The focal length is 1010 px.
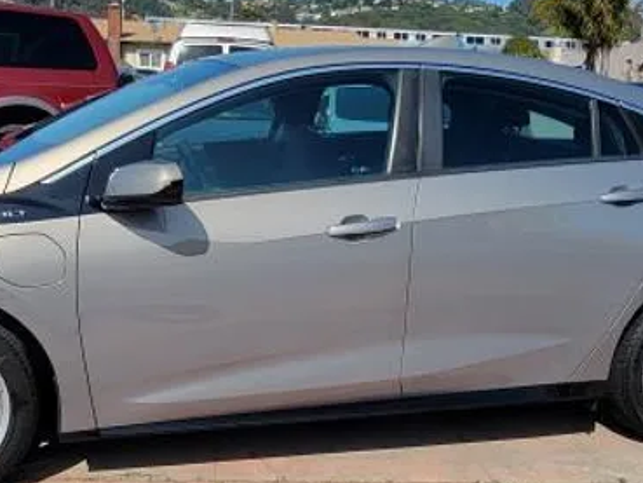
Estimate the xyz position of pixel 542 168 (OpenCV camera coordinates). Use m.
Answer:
(0.87, -0.29, 4.07)

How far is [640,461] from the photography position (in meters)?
4.31

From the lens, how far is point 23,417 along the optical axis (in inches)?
138

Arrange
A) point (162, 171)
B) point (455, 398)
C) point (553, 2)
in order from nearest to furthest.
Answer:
point (162, 171), point (455, 398), point (553, 2)

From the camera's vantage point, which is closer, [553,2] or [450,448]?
[450,448]

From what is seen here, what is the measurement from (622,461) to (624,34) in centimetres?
3818

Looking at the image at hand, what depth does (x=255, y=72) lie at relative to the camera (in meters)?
3.86

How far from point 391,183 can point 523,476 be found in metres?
1.30

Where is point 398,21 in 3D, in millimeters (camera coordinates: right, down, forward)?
(5822, -16815, 78949)

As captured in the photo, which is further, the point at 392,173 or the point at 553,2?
the point at 553,2

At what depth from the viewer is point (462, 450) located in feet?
14.1

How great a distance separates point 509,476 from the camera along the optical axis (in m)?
4.07

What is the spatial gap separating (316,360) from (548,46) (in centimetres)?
4399

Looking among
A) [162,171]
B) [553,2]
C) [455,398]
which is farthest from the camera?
[553,2]

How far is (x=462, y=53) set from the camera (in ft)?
13.9

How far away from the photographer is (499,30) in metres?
74.5

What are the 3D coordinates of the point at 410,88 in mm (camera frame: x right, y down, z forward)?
(342, -593, 3981)

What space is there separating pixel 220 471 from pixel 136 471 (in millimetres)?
327

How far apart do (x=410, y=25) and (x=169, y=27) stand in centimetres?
1797

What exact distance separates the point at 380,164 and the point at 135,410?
1301 mm

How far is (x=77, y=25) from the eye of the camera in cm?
928

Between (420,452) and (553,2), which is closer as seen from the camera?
(420,452)

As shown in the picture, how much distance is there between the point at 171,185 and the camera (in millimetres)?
3446
